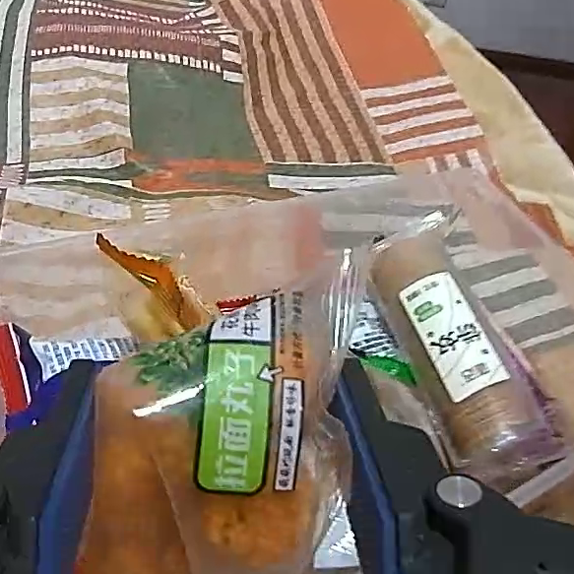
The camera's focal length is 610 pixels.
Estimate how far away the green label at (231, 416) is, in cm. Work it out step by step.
Physical span ≈ 1.2 cm
Opposite edges: (203, 414), (269, 420)
Apparent span = sqrt((269 - 203)^2 + (420 - 414)^2) = 66 px
Depth = focal length * physical span / apparent span = 610 * 1.2 / 66 = 11.1 cm
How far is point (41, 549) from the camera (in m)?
0.071
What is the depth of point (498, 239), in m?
0.366
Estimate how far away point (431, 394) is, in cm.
22.5
